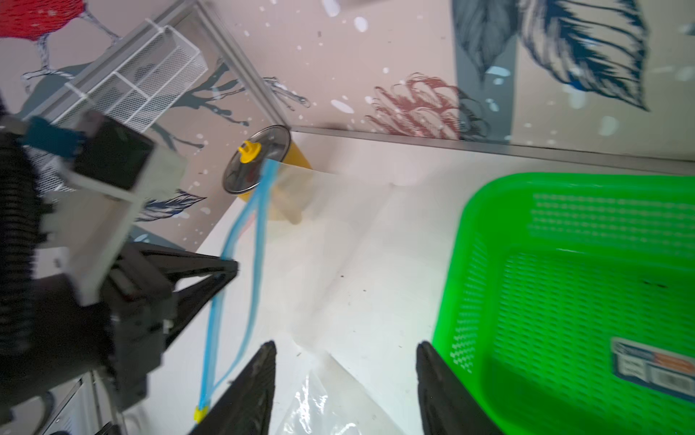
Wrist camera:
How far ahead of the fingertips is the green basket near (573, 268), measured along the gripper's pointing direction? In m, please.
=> Projected onto the approach axis, the distance from the fingertips to the green basket near (573, 268) comes to 0.169 m.
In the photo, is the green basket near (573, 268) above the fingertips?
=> Yes.
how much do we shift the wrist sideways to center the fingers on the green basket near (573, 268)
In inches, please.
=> The left/right gap between the gripper fingers and the green basket near (573, 268) measures 10.4 in to the right.
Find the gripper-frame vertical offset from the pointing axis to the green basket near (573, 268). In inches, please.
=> The TCP, moving up or down in the end effector's frame to center on the green basket near (573, 268), needs to go 3.6 in down.
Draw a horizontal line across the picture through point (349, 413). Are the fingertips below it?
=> No.
